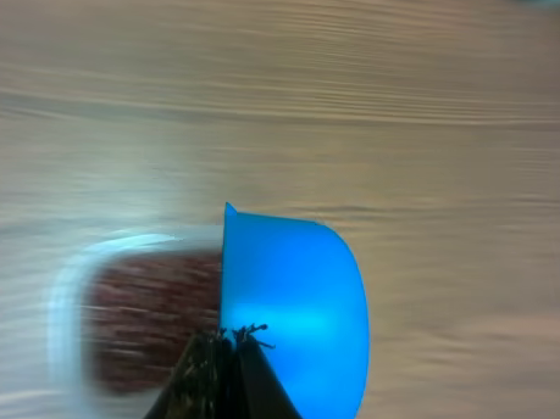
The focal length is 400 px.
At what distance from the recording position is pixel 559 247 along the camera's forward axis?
0.467 meters

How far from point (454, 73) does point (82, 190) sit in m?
0.405

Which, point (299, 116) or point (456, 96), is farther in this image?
point (456, 96)

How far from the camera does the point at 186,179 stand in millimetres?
317

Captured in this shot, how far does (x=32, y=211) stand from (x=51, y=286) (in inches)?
2.24

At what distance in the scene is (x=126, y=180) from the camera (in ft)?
0.979

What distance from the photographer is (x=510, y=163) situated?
18.25 inches

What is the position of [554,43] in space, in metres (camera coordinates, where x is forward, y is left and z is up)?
(0.534, -0.340, 0.208)

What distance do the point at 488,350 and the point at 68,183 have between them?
1.338 ft

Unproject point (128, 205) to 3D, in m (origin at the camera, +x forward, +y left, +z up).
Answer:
(0.296, 0.118, 0.003)

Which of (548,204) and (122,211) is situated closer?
(122,211)

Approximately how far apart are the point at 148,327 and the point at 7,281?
105 millimetres

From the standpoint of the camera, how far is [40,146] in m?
0.278

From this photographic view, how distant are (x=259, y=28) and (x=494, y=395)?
0.411 m

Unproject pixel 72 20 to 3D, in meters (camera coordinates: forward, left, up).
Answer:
(0.304, 0.169, 0.156)

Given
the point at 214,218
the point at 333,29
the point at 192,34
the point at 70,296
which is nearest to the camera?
the point at 70,296

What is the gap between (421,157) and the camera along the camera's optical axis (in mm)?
417

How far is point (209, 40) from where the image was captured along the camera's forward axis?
34.9 cm

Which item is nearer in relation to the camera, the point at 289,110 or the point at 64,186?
the point at 64,186

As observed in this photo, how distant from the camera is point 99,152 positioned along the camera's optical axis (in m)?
0.294

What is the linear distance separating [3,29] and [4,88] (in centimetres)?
4.9

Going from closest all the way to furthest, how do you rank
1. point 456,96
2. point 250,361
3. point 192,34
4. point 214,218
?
1. point 250,361
2. point 214,218
3. point 192,34
4. point 456,96

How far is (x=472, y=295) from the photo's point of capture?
408 millimetres
